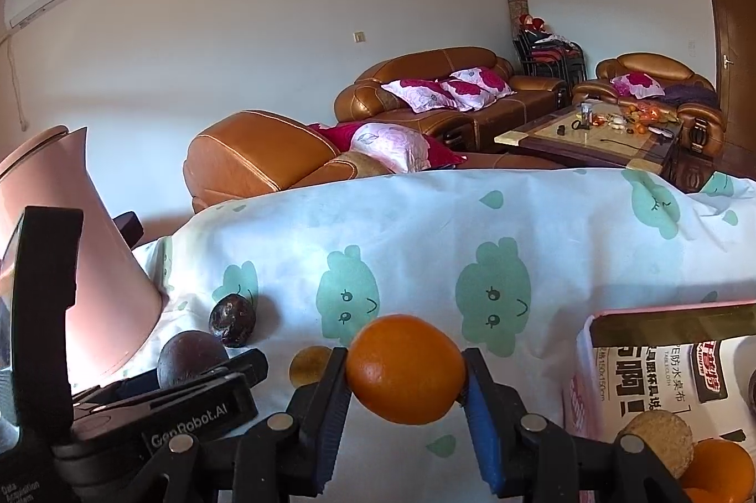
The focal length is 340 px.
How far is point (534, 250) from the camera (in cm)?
18.7
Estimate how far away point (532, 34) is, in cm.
298.7
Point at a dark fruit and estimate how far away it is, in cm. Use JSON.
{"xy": [231, 321], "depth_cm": 21.3}
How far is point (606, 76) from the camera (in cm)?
275.1
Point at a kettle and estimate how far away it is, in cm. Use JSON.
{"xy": [117, 309], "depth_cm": 22.2}
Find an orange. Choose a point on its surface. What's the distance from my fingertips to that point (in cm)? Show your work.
Where the fingertips would meet: pixel (405, 363), depth ≈ 12.9 cm
Orange: pixel (406, 371), depth ≈ 9.8 cm
Forward = object depth - fingertip depth = 9.8 - 12.9 = -3.1 cm
Right of the fingertips ≈ 0.0 cm
Down from the fingertips ≈ -0.6 cm
Total distance = √(forward² + right² + down²) = √((-3.1)² + 0.0² + (-0.6)²) = 3.2 cm
